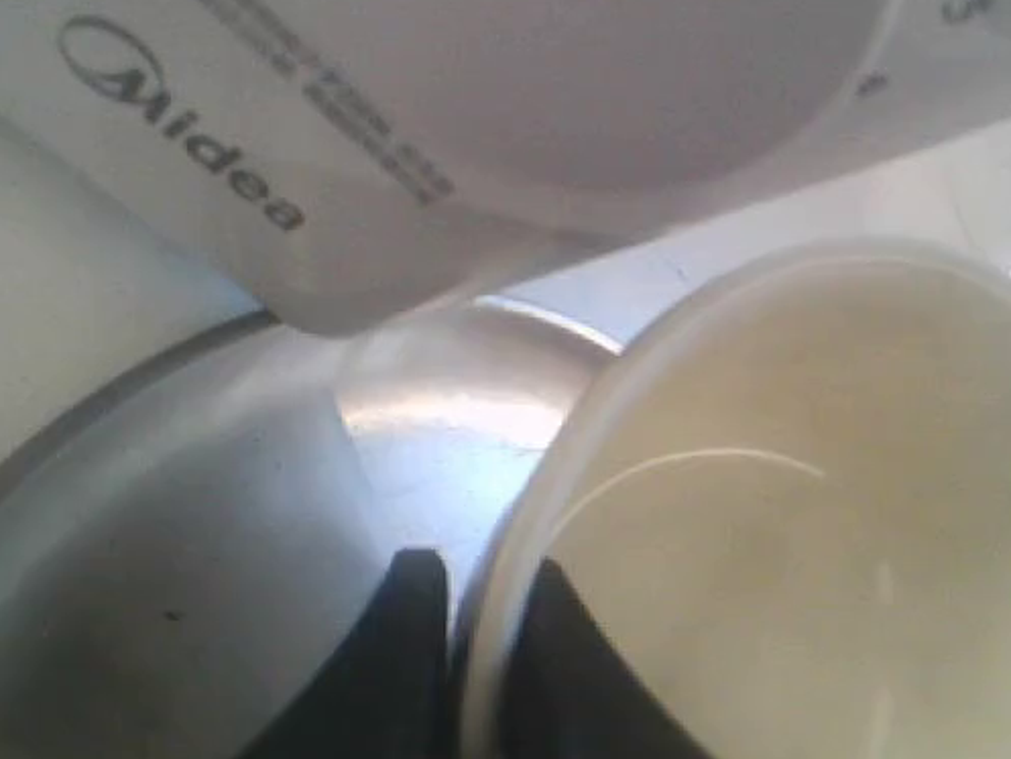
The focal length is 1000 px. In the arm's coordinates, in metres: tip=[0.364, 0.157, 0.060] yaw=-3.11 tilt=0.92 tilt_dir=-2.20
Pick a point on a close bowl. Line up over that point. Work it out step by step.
Close bowl: pixel (806, 593)
Where the gripper would land: (280, 651)
Gap right in the picture: about 0.068 m
Gap up in the picture: about 0.011 m
Picture right, in the arm's axes = (cos(yaw), sin(yaw)) = (cos(-3.11), sin(-3.11)) = (-1.000, -0.032)
Picture up, in the arm's axes = (-sin(yaw), cos(yaw)) = (0.032, -1.000)
Move = gap right * picture right + gap up * picture up = 0.068 * (-1.000, -0.032) + 0.011 * (0.032, -1.000) = (-0.068, -0.013) m
Goal = tip + move = (0.364, 0.157) + (-0.068, -0.013) = (0.296, 0.144) m
Distance to move = sqrt((-0.068)^2 + (-0.013)^2) = 0.069 m
Already lined up (within 0.02 m)? 0.069 >= 0.02, so no
